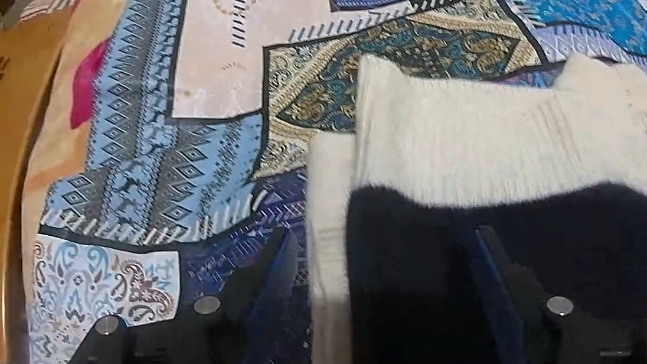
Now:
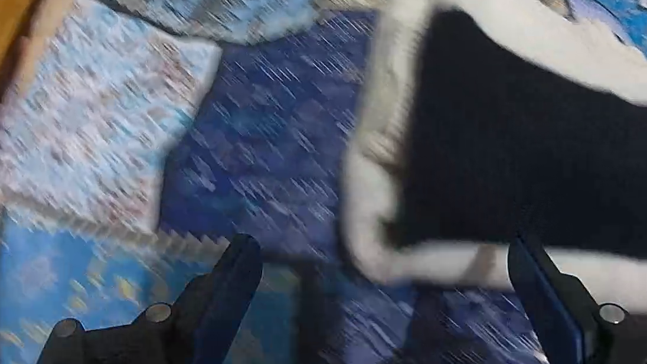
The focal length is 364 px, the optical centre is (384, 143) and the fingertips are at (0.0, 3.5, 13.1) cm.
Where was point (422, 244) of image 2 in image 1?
out of view
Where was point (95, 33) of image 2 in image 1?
[65, 271]
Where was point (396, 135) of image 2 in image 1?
out of view
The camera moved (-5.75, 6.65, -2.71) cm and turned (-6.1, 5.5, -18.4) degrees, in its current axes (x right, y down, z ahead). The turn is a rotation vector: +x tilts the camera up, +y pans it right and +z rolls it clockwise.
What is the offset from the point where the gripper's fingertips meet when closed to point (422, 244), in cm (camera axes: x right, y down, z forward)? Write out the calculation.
Same point in image 1: out of view, so can't triangulate
Depth ≈ 13.8 cm
Right of the camera ≈ 1.5 cm
Down from the camera ≈ 4.0 cm
Offset = (right, down, depth) − fingertips = (1.5, 4.0, 13.8) − (0.0, 3.5, 13.1) = (1.5, 0.5, 0.7) cm
Would the fingertips close on that exact spot? maybe
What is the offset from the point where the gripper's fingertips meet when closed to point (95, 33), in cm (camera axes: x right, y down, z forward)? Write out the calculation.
Same point in image 1: (65, 271)
Lens distortion: too large to triangulate
Depth ≈ 17.1 cm
Right of the camera ≈ -18.7 cm
Down from the camera ≈ -7.1 cm
Offset = (right, down, depth) − fingertips = (-18.7, -7.1, 17.1) − (0.0, 3.5, 13.1) = (-18.7, -10.6, 4.0) cm
Would the fingertips close on that exact spot? no
